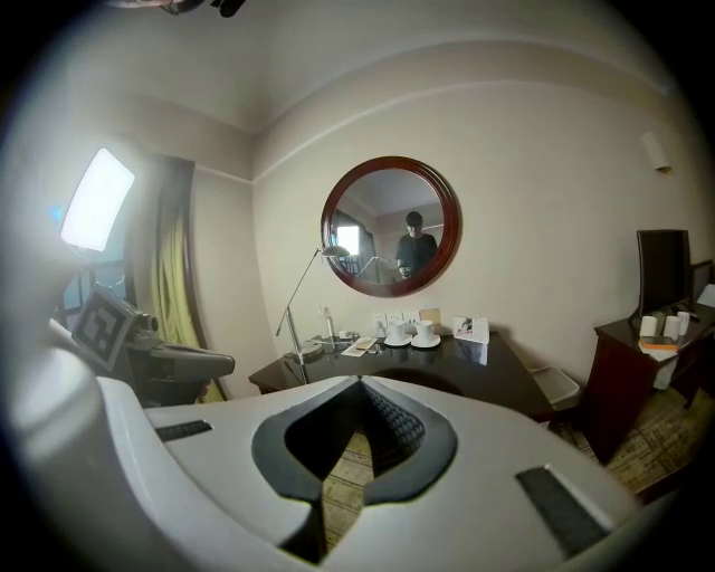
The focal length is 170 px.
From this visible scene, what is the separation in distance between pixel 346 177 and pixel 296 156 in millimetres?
580

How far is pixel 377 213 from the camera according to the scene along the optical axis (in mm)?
898

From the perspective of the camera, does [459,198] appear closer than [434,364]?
No

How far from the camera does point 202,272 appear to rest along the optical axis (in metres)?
0.969

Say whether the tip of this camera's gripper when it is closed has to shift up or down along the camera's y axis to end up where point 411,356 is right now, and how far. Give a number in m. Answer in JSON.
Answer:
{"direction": "down", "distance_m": 0.233}

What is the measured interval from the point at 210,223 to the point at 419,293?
5.193 ft

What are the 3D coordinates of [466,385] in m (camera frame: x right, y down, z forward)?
(0.340, 0.293, 0.430)

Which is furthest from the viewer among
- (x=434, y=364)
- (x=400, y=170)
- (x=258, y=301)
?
(x=258, y=301)

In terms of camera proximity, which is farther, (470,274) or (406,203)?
(406,203)

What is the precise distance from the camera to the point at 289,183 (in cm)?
114.6

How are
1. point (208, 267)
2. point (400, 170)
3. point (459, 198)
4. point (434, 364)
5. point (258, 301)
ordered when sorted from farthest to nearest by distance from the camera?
1. point (258, 301)
2. point (208, 267)
3. point (400, 170)
4. point (459, 198)
5. point (434, 364)

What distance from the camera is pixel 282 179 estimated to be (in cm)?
117.9

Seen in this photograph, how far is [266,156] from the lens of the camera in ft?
4.066

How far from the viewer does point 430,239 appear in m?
0.794

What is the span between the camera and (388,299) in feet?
3.092

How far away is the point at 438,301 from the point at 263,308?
4.587 feet

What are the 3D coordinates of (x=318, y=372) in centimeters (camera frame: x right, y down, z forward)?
(-16.8, 35.6, 69.1)

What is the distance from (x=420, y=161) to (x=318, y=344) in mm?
1173

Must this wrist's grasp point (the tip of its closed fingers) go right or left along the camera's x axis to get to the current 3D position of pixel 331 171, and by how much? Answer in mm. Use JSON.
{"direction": "left", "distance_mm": 167}

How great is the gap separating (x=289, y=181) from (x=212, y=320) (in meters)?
1.209

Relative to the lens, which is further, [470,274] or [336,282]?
[336,282]

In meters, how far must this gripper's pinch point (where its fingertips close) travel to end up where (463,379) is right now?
0.558

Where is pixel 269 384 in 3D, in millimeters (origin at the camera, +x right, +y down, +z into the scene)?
(-373, 398, 620)

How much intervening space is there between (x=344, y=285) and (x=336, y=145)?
0.970 meters

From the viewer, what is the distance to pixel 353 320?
1057 millimetres

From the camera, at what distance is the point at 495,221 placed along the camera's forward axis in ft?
2.117

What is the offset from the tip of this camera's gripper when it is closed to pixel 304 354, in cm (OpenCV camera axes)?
(-27.1, 27.9, 72.9)
